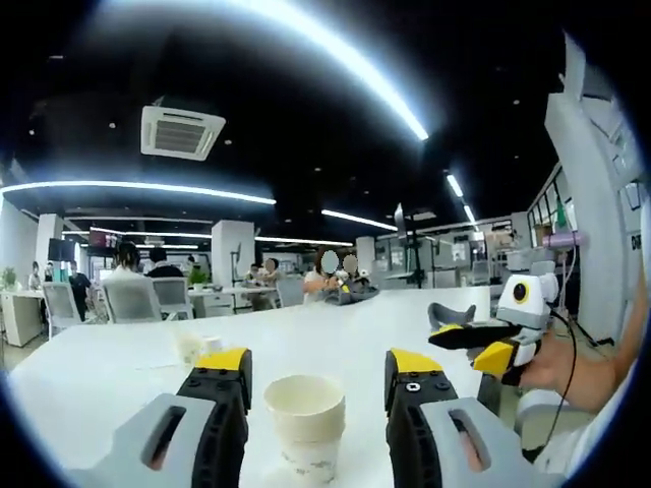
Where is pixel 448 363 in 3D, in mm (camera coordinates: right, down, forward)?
(278, 243, 376)

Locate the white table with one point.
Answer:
(122, 356)

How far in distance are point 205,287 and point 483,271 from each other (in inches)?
218.16

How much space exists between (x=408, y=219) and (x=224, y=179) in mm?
2932

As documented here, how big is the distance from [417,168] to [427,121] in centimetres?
124.3

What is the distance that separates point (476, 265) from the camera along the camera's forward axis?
4.05 m

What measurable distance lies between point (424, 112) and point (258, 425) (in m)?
2.88

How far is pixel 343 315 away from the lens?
1.03 m

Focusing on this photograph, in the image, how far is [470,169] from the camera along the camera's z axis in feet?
10.22

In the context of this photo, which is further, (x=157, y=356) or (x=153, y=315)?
(x=153, y=315)

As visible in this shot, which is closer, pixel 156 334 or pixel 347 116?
pixel 156 334

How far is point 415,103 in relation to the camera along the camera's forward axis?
5.923 feet

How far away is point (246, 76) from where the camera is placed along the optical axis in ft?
4.53

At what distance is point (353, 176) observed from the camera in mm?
3578

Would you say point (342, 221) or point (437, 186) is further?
point (342, 221)

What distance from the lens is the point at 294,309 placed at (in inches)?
50.97

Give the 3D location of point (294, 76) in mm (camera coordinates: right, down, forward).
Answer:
(-265, -1645, 1479)

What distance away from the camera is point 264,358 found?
515mm
